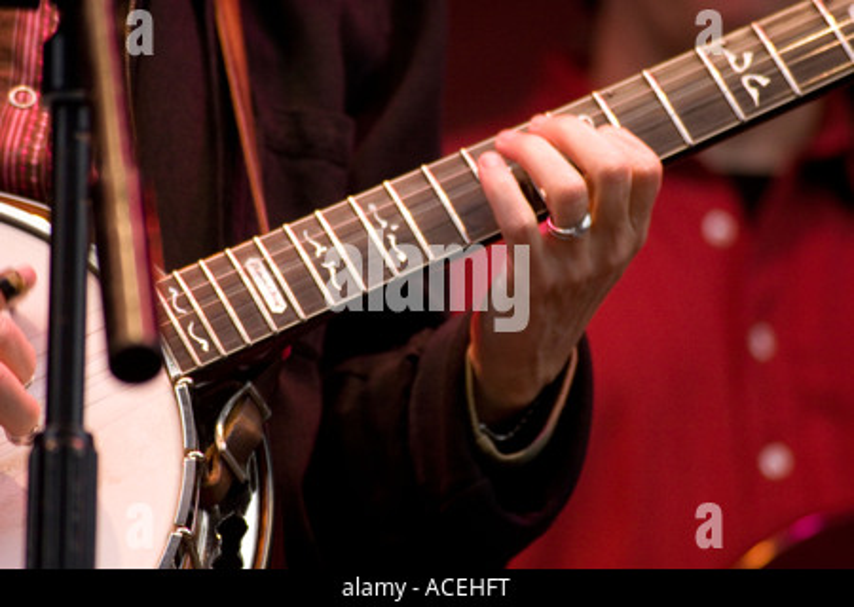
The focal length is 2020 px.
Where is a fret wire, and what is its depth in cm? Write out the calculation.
Location: (224, 302)
Edges: (202, 260), (249, 342)
Apparent size = sqrt((249 - 202)^2 + (342 - 260)^2) = 95 px
Actual size ≈ 4.7 cm
Depth = focal length * actual size / apparent size = 2020 * 4.7 / 95 = 99.9 cm
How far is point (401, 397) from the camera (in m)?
1.086
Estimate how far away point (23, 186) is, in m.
1.019
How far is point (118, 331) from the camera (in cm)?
70.5
